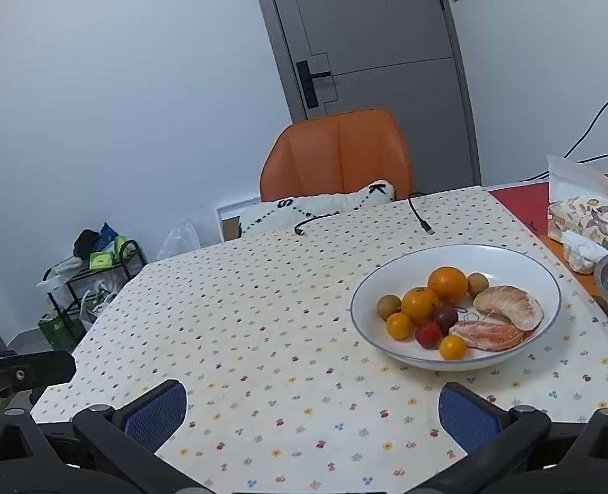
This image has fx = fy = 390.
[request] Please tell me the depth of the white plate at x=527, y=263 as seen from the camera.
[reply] about 37.5 centimetres
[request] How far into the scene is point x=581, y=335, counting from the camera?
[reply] about 29.8 centimetres
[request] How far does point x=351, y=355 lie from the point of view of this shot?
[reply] about 37.9 centimetres
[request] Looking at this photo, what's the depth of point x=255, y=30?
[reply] about 171.0 centimetres
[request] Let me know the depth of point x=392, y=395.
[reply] about 31.3 centimetres
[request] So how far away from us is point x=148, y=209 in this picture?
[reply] about 205.0 centimetres
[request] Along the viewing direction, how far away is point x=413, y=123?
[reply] about 185.8 centimetres
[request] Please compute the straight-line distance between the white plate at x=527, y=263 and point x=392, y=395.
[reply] about 20.6 centimetres
